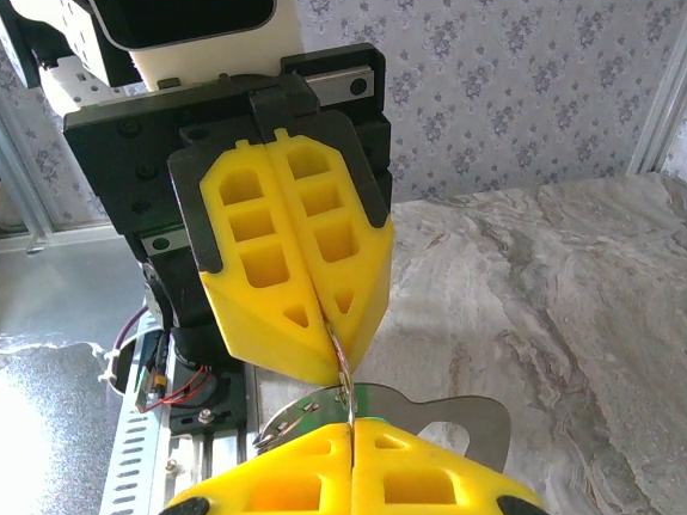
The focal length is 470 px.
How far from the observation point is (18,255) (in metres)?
0.65

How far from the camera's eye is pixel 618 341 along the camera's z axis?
495mm

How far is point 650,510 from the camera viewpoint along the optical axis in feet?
1.16

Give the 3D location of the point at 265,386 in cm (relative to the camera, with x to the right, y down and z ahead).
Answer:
(-7.8, 12.9, 46.3)

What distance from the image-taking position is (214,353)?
0.46 metres

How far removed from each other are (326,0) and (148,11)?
0.56m

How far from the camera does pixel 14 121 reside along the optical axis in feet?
2.04

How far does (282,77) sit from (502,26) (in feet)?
2.10

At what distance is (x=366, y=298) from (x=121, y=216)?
0.09 m

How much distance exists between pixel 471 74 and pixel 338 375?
695 millimetres

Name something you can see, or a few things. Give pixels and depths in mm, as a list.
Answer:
- key (344, 374): 107 mm

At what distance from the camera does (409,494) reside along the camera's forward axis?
7.2 centimetres

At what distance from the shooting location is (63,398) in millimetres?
456

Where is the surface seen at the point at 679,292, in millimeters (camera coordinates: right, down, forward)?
(406, 42, 555)

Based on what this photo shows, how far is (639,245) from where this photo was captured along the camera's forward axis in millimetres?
633

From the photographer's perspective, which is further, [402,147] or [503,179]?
[503,179]

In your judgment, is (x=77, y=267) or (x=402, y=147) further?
(x=402, y=147)

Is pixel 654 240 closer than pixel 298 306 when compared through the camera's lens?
No
